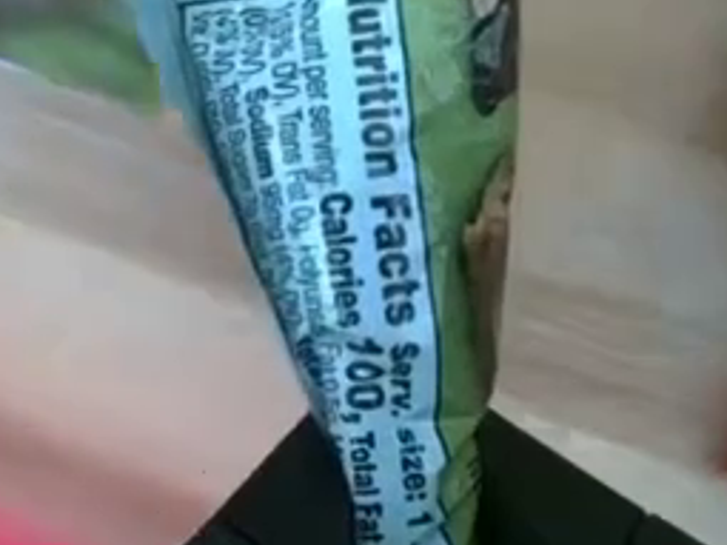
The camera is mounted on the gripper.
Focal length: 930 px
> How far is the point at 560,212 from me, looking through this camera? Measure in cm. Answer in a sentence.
The point at 560,212 lies at roughly 13.7 cm from the camera.
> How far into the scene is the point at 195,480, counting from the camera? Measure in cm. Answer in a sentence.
The point at 195,480 has a depth from the camera of 15.5 cm.
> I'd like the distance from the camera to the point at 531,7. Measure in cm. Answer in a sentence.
The camera's distance to the point at 531,7 comes out to 13.0 cm.
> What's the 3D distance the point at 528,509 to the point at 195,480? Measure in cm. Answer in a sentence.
The segment joining the point at 528,509 and the point at 195,480 has a length of 9.0 cm.
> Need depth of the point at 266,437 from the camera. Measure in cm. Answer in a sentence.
The estimated depth of the point at 266,437 from the camera is 15.1 cm.
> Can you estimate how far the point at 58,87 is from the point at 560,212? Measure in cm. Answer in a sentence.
distance from the point at 560,212 to the point at 58,87 is roughly 7.9 cm
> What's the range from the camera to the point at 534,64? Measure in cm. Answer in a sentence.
From where the picture was taken, the point at 534,64 is about 13.2 cm away.
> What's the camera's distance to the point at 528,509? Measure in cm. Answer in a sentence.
The range from the camera to the point at 528,509 is 7.7 cm.
